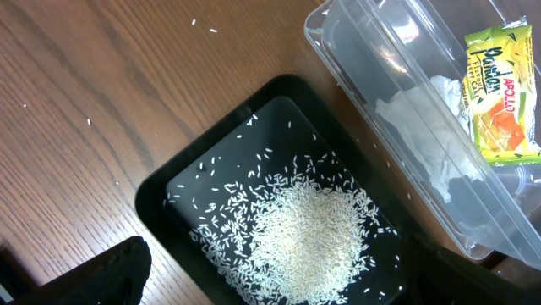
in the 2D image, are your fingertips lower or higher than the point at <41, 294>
Higher.

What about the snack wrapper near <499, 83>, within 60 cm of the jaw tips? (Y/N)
Y.

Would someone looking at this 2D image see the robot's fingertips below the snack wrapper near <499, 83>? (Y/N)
Y.

